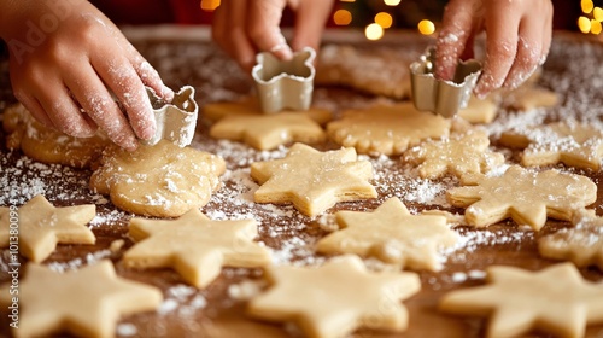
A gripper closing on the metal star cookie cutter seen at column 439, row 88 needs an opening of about 0.043 meters.
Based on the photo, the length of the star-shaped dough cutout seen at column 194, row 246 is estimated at 0.074 meters.
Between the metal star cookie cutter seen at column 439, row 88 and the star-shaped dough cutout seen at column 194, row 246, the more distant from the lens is the metal star cookie cutter.
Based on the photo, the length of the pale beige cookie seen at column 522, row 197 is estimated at 0.086 meters.
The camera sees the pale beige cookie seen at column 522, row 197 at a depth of 0.626 meters.
